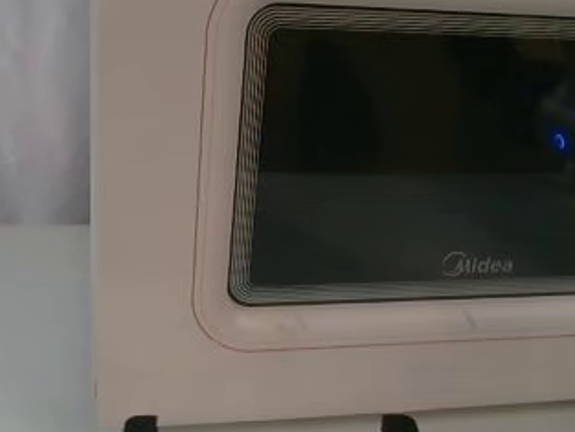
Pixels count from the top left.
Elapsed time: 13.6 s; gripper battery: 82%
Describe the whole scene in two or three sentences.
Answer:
The view is filled mostly by the front of a pale, pinkish-white Midea appliance with a dark, glossy window, which looks like a microwave. A small blue light shows in the window, and a pale surface with a whitish, blurry backdrop is visible to the left. Two dark tips poke in at the bottom edge, probably the gripper's fingers.
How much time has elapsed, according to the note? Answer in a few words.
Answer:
13.6 s
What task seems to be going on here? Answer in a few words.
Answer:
Possibly approaching a microwave
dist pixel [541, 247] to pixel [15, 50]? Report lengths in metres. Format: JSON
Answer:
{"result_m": 0.409}
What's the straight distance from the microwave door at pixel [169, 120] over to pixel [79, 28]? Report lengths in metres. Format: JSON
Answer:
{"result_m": 0.332}
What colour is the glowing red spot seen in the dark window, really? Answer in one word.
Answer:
Blue
